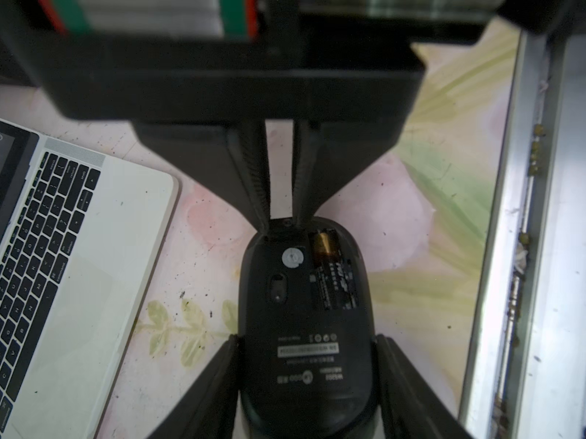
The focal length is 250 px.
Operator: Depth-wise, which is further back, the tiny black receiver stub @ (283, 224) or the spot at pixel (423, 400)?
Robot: the tiny black receiver stub @ (283, 224)
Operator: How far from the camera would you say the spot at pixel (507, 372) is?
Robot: about 10.7 cm
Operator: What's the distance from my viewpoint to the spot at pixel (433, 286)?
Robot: about 12.3 cm
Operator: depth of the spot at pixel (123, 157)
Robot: about 23.8 cm
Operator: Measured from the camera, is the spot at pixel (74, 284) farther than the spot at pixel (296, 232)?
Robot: yep
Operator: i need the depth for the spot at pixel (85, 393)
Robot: about 19.4 cm
